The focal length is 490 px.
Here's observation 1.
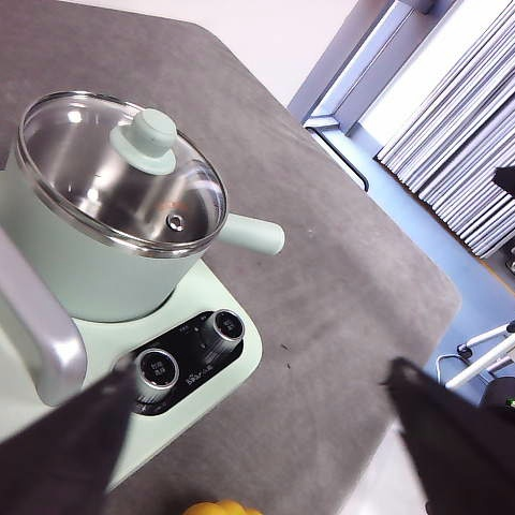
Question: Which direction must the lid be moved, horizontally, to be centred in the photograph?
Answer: Right

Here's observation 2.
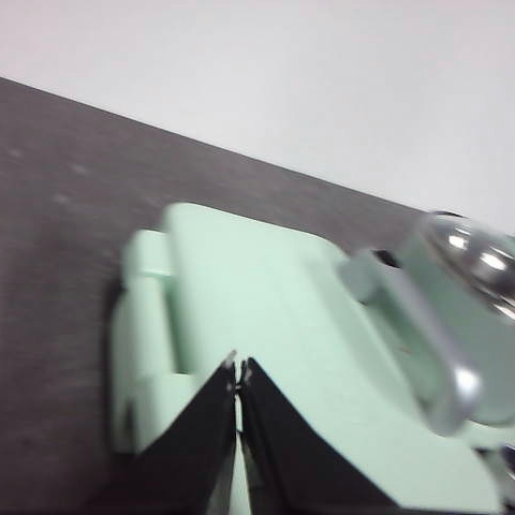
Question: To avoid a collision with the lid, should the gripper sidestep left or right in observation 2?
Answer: Left

